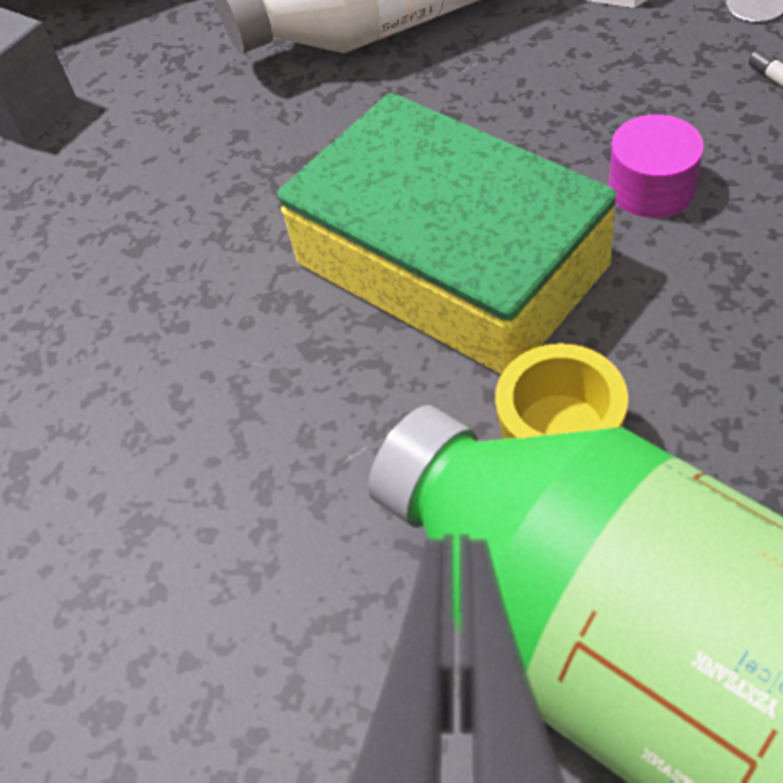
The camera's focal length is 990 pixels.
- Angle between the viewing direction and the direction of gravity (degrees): 36
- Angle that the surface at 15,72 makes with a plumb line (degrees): 0
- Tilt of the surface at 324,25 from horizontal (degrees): 83
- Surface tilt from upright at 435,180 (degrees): 90
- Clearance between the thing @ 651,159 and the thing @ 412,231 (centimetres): 2.4
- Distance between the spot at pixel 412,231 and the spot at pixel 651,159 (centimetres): 9.3
